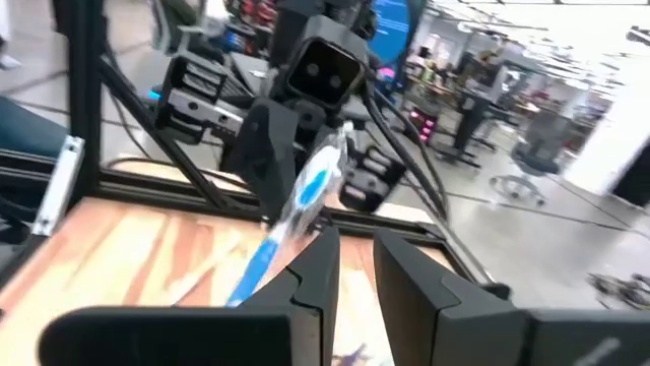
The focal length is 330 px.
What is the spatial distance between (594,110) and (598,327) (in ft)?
21.050

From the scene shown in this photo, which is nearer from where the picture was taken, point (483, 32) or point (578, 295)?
point (578, 295)

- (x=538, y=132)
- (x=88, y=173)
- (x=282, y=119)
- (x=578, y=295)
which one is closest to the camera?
(x=282, y=119)

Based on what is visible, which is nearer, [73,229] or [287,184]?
[287,184]

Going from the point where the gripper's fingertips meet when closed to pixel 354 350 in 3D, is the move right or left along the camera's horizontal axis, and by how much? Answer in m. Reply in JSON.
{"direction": "right", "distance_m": 0.031}

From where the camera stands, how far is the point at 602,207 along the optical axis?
506.2cm

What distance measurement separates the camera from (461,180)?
13.914ft

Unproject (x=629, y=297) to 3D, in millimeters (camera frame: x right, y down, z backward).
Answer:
(2612, 974, -2805)

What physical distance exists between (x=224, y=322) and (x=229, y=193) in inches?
25.97

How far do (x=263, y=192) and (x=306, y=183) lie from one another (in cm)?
4.8

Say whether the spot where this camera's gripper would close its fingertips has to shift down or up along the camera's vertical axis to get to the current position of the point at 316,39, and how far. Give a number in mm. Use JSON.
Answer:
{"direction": "up", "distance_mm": 113}

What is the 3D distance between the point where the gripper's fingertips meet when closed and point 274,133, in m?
0.114

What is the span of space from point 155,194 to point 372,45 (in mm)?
702

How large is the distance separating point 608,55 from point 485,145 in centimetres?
200.1

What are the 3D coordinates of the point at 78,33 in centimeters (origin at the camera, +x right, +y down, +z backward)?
(-33.2, -20.3, -44.1)

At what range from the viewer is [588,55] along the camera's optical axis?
15.282 ft

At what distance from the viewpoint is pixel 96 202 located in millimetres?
551

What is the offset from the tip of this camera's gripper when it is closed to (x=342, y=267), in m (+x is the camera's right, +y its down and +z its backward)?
(0.022, 0.136, -0.495)

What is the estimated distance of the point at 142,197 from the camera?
57.8 centimetres

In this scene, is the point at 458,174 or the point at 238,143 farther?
the point at 458,174

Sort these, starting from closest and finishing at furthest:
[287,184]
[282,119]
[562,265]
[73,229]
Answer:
[287,184]
[282,119]
[73,229]
[562,265]

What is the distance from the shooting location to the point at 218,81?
0.219 m

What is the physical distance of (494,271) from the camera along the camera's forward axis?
2.528 m

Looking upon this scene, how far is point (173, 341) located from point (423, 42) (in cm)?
574.8

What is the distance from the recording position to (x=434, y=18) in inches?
199.03

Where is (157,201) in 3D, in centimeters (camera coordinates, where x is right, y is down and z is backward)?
(-29.9, 3.2, -58.8)

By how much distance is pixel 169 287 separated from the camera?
45.0cm
